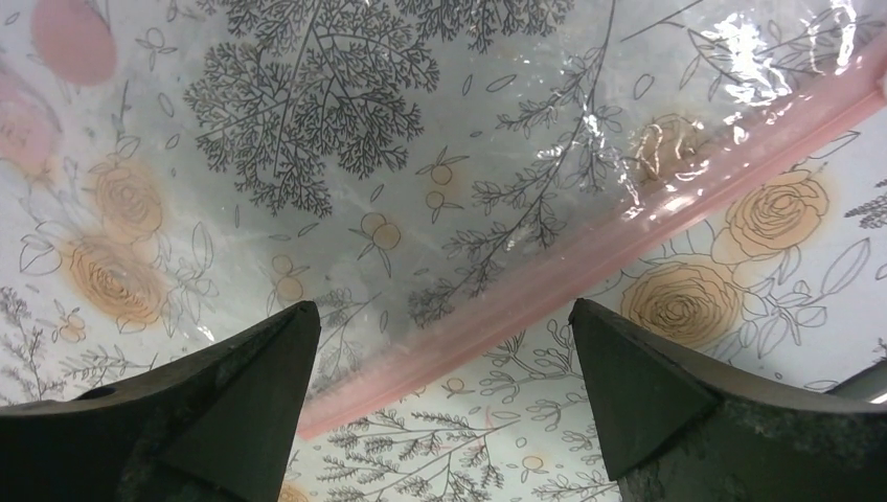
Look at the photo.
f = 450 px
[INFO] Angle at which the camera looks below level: 62 degrees
